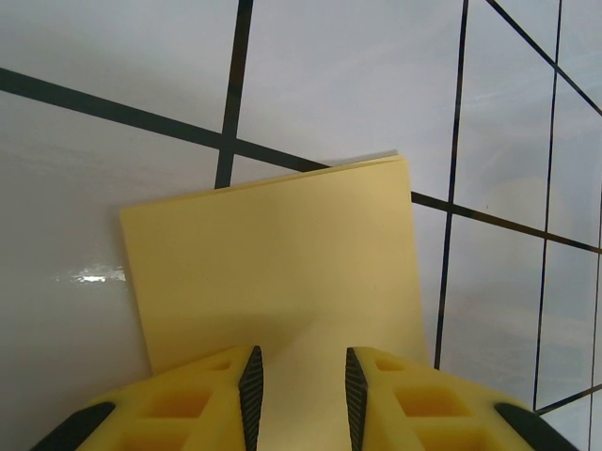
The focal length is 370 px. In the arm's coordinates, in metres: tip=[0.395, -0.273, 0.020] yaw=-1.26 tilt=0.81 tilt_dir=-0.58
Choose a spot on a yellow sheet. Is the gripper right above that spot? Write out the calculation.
Yellow sheet: pixel (297, 267)
Going straight down, the gripper lands at: (281, 352)
Gap right in the picture ≈ 0.005 m
Gap up in the picture ≈ 0.023 m
Picture right, in the arm's axes = (cos(yaw), sin(yaw)) = (cos(-1.26), sin(-1.26)) = (0.306, -0.952)
Picture up, in the arm's axes = (-sin(yaw), cos(yaw)) = (0.952, 0.306)
Move = gap right × picture right + gap up × picture up = 0.005 × (0.306, -0.952) + 0.023 × (0.952, 0.306) = (0.023, 0.002) m
Target = tip + move = (0.395, -0.273) + (0.023, 0.002) = (0.418, -0.271) m
Distance to move = √(0.023² + 0.002²) = 0.023 m
Lined up (within 0.02 m)? 0.023 ≥ 0.02, so no
